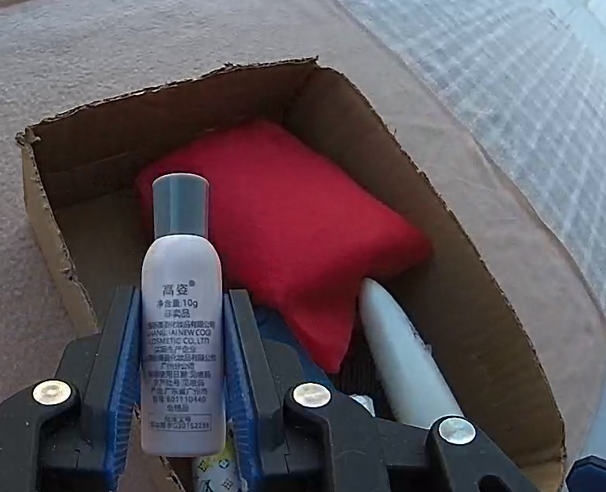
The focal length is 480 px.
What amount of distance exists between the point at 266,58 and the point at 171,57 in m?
0.074

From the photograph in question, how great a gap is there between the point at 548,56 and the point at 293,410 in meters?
0.757

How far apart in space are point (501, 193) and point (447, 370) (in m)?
0.188

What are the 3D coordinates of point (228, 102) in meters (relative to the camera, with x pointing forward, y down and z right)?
(0.231, -0.071, -0.036)

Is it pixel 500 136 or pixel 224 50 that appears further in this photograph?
pixel 500 136

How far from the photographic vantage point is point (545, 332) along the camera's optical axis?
0.340 m

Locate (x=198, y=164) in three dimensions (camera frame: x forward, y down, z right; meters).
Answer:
(0.207, -0.036, -0.046)

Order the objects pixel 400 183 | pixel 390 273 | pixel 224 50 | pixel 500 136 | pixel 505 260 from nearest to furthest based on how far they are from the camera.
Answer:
pixel 390 273
pixel 400 183
pixel 224 50
pixel 505 260
pixel 500 136

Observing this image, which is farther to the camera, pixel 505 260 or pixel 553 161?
pixel 553 161

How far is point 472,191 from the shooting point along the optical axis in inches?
14.56

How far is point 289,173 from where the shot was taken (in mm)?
223

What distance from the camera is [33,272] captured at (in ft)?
0.641

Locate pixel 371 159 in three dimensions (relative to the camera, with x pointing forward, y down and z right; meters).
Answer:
(0.258, -0.045, 0.038)

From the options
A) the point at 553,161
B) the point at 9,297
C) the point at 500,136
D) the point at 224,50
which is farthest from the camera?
the point at 553,161

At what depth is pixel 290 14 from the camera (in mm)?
376

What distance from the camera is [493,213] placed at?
0.370 meters

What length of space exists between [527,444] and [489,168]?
240 millimetres

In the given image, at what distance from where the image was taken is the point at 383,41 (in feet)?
1.398

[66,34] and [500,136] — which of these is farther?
[500,136]

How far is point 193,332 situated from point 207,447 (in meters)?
0.029

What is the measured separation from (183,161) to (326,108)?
0.096 meters

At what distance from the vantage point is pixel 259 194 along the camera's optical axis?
205 mm

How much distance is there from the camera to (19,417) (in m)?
0.066
